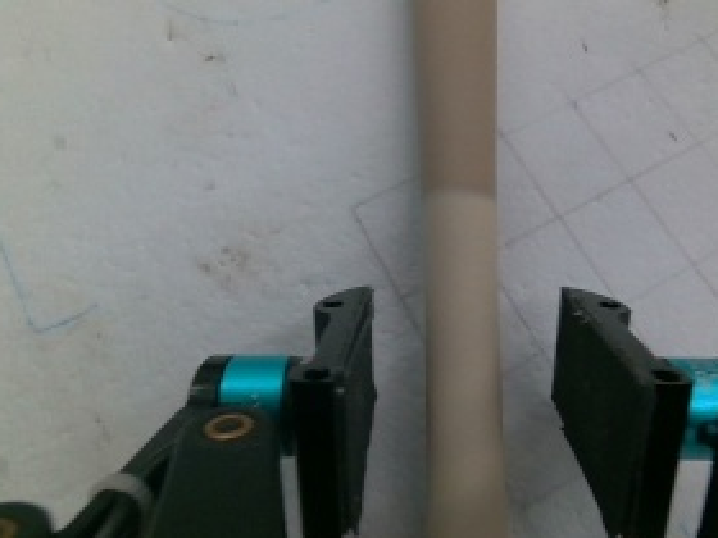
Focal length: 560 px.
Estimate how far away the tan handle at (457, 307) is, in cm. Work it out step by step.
Physical span ~ 1.2 cm
Endpoints: (426, 308), (498, 306)
Span in pixels = sqrt((498 - 426)**2 + (308 - 306)**2) = 72 px
Depth = focal length * physical span / span in pixels = 560 * 1.2 / 72 = 9.3 cm
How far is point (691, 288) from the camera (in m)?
0.118
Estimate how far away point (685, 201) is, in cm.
12.5
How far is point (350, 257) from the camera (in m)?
0.120
